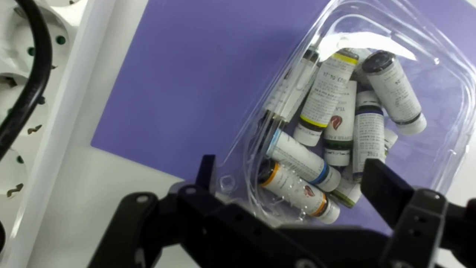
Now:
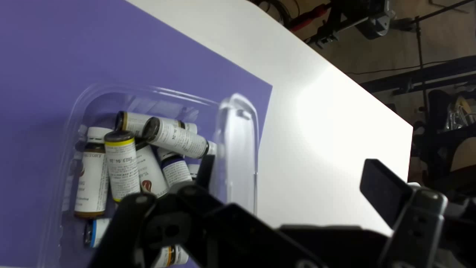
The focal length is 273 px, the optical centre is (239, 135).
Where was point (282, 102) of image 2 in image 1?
out of view
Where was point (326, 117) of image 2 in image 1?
out of view
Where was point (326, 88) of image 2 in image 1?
out of view
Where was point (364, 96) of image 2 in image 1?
out of view
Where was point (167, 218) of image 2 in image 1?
on the gripper
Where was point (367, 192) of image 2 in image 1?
on the gripper
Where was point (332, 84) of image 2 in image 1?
out of view
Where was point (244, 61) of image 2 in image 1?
out of view
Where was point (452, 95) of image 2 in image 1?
out of view
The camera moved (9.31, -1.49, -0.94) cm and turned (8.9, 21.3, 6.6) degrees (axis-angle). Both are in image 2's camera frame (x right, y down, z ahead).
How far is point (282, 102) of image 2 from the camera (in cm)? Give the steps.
Same point in image 1: out of view, so can't triangulate
Estimated depth ≈ 39.6 cm
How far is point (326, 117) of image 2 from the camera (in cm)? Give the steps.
Same point in image 1: out of view, so can't triangulate
Estimated depth ≈ 45.0 cm
